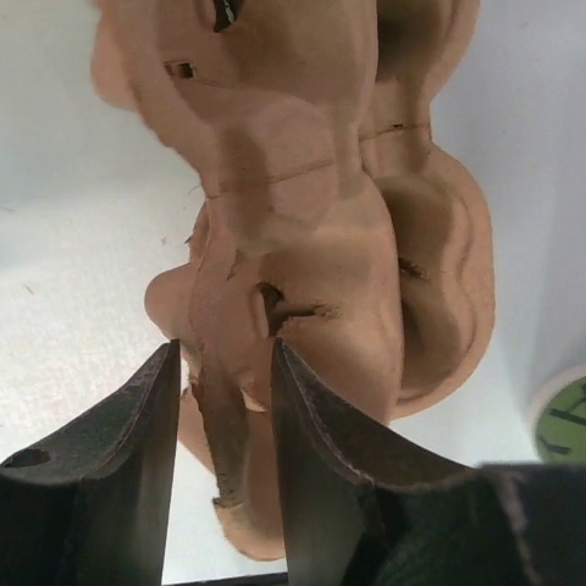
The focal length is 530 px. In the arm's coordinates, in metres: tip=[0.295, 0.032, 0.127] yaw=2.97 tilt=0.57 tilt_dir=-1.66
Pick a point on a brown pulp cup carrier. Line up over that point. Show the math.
Brown pulp cup carrier: pixel (318, 183)
Going straight down, the gripper lands at: (224, 353)
Offset right in the picture: about 0.025 m
Offset up in the picture: about 0.046 m
Picture right, in the arm's axes = (cos(yaw), sin(yaw)) = (cos(2.97), sin(2.97)) = (-0.985, 0.171)
Picture up, in the arm's axes = (-sin(yaw), cos(yaw)) = (-0.171, -0.985)
Move = offset right * picture right + offset up * picture up = 0.025 * (-0.985, 0.171) + 0.046 * (-0.171, -0.985) = (-0.032, -0.041) m
New position = tip + move = (0.295, 0.032) + (-0.032, -0.041) = (0.263, -0.009) m
Distance to move = sqrt((-0.032)^2 + (-0.041)^2) = 0.052 m
Lined up before moving (within 0.02 m)? 0.052 >= 0.02, so no
